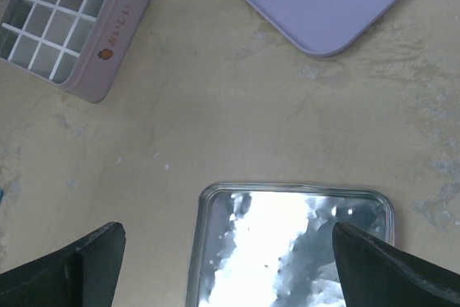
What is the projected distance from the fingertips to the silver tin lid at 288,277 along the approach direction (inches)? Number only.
2.4
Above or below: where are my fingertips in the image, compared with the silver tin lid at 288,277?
above
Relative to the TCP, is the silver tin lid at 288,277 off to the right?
yes
